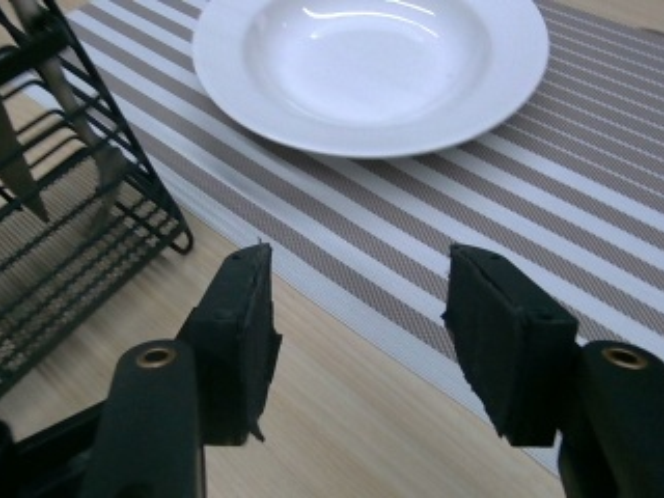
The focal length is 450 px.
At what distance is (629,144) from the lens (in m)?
0.266

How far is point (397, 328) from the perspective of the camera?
21.1cm

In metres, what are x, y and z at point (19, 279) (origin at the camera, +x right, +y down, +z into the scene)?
(-0.161, 0.016, 0.227)

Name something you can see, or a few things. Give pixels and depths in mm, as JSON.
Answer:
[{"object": "plate", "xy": [370, 69], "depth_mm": 293}, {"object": "mat", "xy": [590, 198], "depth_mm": 247}]

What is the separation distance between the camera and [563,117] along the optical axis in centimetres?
27.8

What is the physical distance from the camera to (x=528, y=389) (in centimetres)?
7.2

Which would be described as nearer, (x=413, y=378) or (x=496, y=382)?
(x=496, y=382)

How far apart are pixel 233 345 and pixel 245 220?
0.179 metres

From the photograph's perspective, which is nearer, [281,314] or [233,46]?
[281,314]

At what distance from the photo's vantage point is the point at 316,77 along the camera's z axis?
29.1cm

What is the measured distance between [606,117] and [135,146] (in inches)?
10.56

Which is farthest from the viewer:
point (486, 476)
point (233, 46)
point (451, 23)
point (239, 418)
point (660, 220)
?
point (451, 23)

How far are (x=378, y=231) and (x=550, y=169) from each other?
10.7cm

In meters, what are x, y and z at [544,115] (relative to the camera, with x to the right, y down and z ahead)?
(0.130, -0.082, 0.279)

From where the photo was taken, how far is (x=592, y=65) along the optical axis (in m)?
0.303

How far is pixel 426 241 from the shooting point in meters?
0.235

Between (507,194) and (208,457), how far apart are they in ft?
0.650

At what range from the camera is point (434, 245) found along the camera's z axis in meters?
0.233
